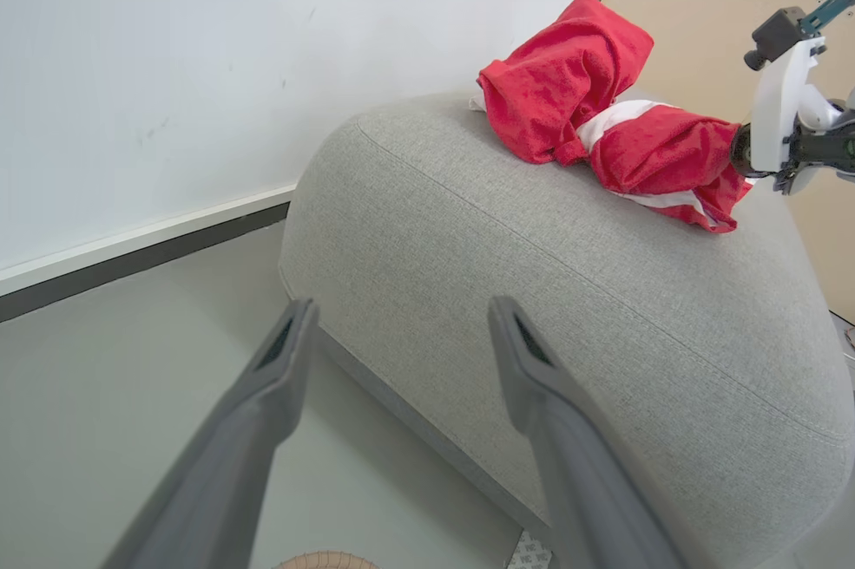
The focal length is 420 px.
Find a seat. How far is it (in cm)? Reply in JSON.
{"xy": [575, 293], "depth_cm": 33.4}
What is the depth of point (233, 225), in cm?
70.7
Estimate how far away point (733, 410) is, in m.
0.297
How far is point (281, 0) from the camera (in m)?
0.531
